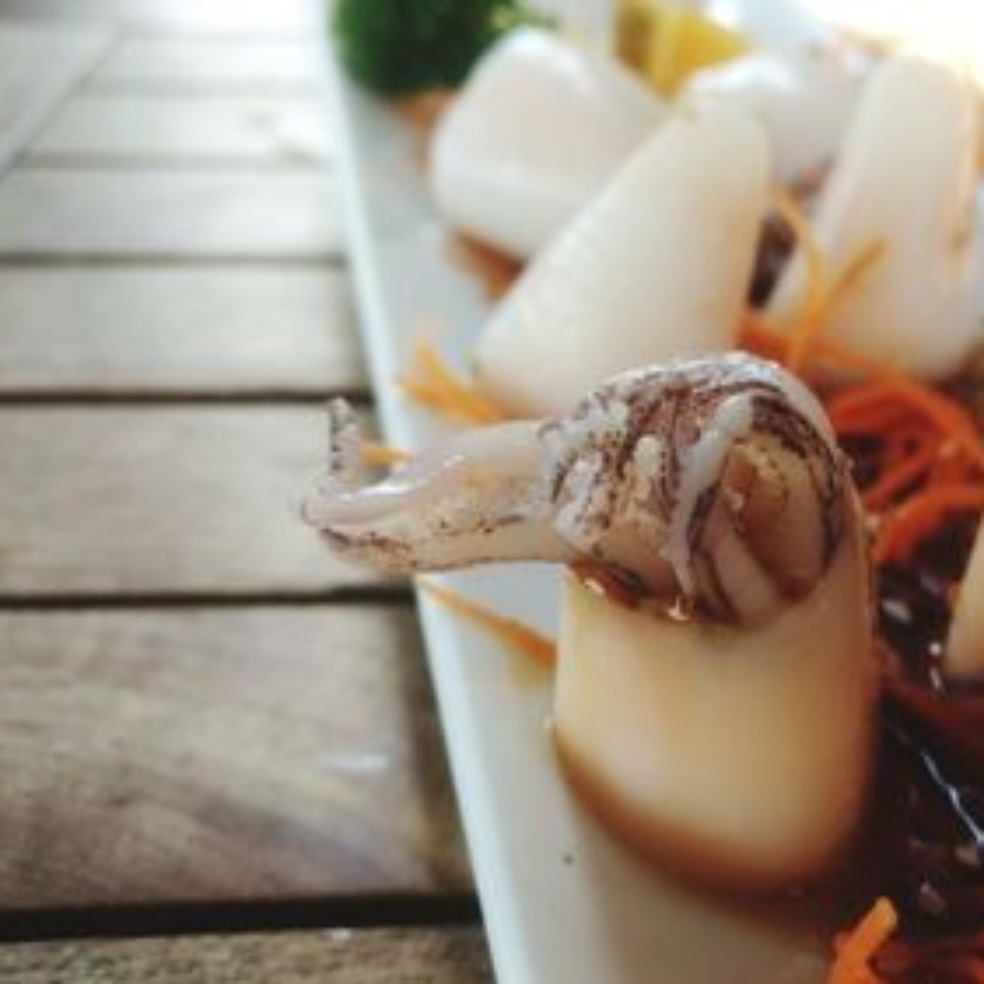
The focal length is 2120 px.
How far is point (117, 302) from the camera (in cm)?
44.1
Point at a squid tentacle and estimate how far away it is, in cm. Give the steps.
Pixel: (621, 495)
Opposite edges: (306, 502), (845, 481)
Size in the image = √((845 - 306)² + (502 - 481)²) = 539 px
Real size ≈ 6.7 cm
Distance from the camera = focal length · real size / size in the image = 2120 · 6.7 / 539 = 26.4 cm
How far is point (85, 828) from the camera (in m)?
0.289
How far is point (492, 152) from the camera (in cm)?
43.6
